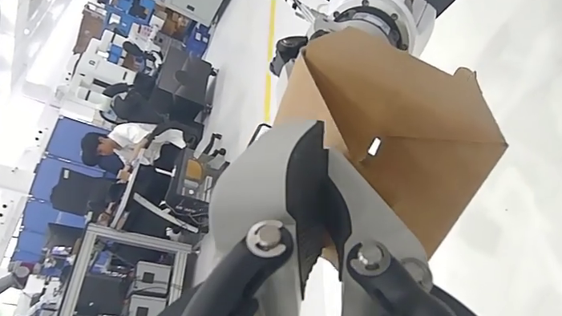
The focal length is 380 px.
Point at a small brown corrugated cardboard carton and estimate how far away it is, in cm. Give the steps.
Pixel: (431, 120)
Opposite edges: (310, 43), (478, 188)
Size in pixels = sqrt((478 - 310)**2 + (188 - 43)**2) = 222 px
Real size ~ 9.4 cm
Depth = focal length * real size / size in pixels = 380 * 9.4 / 222 = 16.1 cm
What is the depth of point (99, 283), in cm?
314.7
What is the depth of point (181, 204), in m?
3.055
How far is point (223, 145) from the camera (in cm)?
369.4
